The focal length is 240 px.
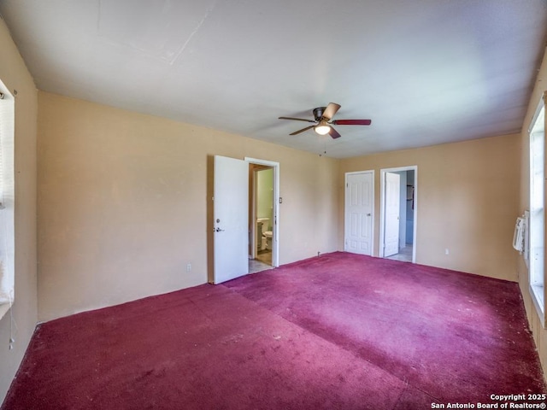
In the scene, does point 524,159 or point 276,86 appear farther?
point 524,159

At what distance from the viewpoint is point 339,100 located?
9.04 feet

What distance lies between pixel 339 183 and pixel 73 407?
6.05 metres

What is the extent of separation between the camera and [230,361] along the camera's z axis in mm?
1996

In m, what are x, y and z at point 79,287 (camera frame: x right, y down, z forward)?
(-2.23, 0.94, 2.78)

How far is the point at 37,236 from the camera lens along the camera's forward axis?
251 cm

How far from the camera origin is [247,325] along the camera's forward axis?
2.58 metres

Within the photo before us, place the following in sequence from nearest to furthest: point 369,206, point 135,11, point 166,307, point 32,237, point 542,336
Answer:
point 135,11
point 542,336
point 32,237
point 166,307
point 369,206

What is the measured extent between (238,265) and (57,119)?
3043 mm

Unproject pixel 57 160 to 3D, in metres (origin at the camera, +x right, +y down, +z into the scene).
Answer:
(-2.36, -0.49, 2.65)

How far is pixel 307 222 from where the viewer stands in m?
5.58

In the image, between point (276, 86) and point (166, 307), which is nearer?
point (276, 86)

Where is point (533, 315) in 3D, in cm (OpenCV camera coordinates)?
(245, 104, 229)

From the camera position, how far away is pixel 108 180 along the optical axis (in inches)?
117

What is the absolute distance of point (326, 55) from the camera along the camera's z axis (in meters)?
1.95

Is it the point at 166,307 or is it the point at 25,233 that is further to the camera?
the point at 166,307

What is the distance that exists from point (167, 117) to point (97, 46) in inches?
61.3

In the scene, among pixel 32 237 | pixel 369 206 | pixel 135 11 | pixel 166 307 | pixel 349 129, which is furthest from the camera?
pixel 369 206

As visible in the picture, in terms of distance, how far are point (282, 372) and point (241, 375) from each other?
312 mm

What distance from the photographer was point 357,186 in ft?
19.9

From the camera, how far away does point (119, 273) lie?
3.04 m

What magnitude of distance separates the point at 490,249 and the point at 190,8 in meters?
5.43

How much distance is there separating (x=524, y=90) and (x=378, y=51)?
1844mm
